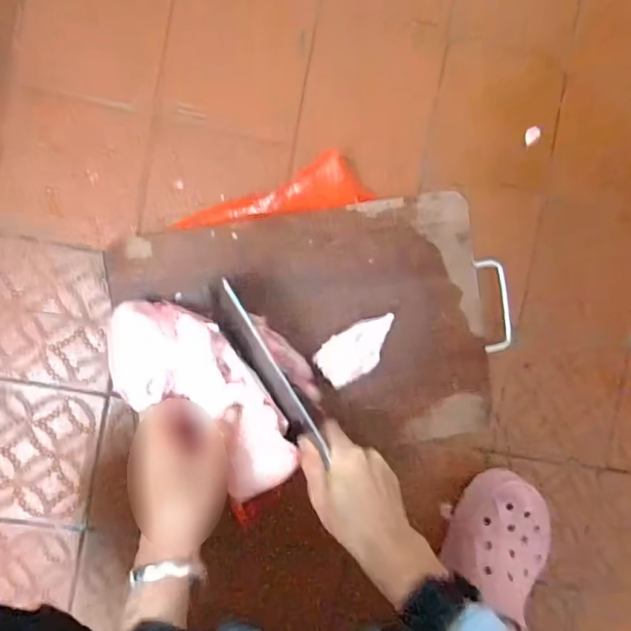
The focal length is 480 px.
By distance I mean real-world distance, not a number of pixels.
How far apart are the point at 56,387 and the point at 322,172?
34.8 centimetres

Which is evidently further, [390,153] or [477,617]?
[390,153]

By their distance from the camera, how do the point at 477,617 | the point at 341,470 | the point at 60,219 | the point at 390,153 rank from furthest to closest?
the point at 390,153, the point at 60,219, the point at 341,470, the point at 477,617

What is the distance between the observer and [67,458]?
49.4 centimetres

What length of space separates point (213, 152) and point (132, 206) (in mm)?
101

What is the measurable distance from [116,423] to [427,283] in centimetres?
35.8

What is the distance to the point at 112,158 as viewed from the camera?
0.488m

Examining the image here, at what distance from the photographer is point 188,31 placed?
0.500 meters

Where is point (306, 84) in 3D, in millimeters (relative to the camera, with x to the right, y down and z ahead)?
(-9, -241, 509)

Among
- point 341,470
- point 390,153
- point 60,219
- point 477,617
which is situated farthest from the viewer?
point 390,153

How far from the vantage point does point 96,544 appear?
0.502 metres

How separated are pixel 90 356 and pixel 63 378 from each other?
0.115ft

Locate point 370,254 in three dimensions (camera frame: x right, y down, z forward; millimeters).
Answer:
(57, -64, 506)

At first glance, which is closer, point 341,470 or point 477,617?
point 477,617

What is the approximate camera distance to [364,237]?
1.652ft

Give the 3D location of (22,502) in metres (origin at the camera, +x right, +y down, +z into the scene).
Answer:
(-0.301, 0.192, 0.489)

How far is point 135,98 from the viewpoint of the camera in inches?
19.23

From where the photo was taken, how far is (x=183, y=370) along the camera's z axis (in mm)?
429

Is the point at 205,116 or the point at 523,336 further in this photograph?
the point at 523,336

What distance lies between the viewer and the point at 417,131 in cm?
54.5

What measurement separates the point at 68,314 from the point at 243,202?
21.3 centimetres

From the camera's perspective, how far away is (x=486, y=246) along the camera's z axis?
556 millimetres

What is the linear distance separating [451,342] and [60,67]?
0.486 m
